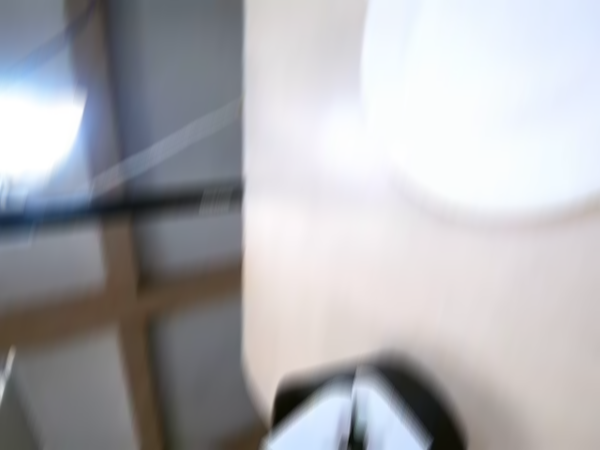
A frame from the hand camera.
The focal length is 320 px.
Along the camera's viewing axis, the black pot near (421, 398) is 21.4 cm out.
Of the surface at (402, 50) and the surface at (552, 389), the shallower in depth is the surface at (552, 389).
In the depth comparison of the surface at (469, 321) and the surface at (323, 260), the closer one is the surface at (469, 321).
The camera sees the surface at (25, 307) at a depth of 65.9 cm.
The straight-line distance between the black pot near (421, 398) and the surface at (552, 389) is 7.3 cm.
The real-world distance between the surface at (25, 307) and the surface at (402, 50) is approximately 77.9 cm.
